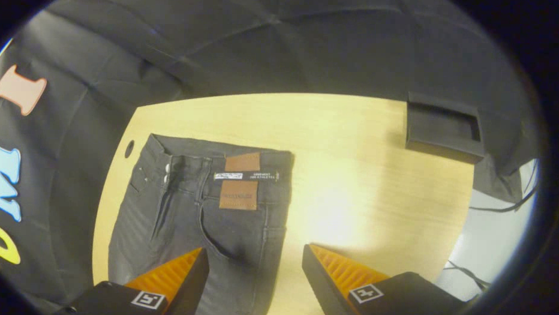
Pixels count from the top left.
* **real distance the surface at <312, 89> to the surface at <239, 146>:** 43.4 centimetres.
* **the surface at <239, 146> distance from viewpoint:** 22.8 centimetres.
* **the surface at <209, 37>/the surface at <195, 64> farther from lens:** The surface at <195, 64>.
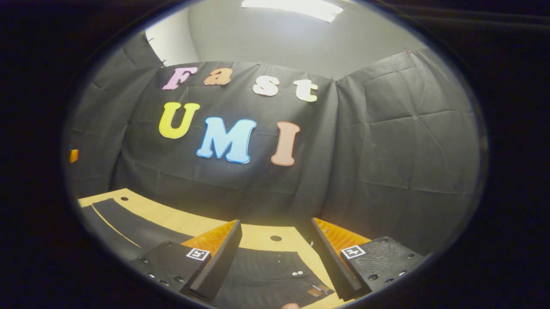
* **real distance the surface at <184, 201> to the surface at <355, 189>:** 101.9 centimetres.
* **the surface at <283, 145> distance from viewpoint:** 84.2 centimetres.
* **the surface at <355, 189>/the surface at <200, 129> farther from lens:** The surface at <200, 129>.
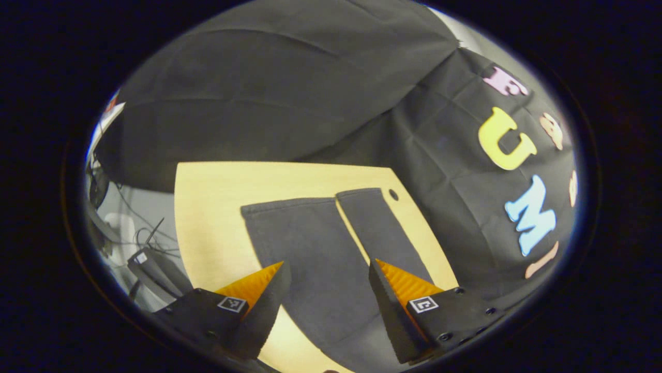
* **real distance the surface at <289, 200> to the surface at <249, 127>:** 63.0 centimetres.
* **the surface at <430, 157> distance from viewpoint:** 84.1 centimetres.
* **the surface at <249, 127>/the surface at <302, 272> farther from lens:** The surface at <249, 127>.
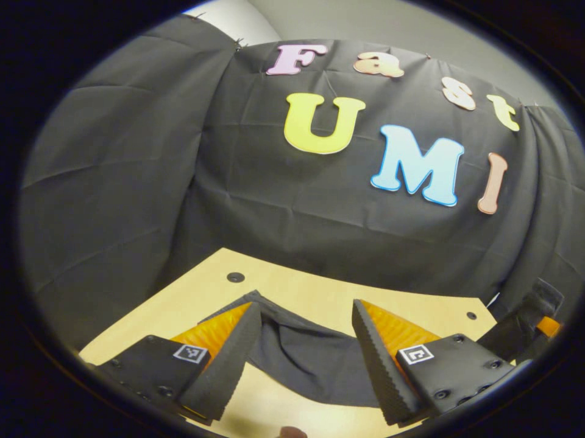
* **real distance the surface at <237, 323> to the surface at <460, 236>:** 90.0 centimetres.
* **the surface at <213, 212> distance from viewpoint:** 107.1 centimetres.
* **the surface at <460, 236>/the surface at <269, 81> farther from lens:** The surface at <269, 81>.
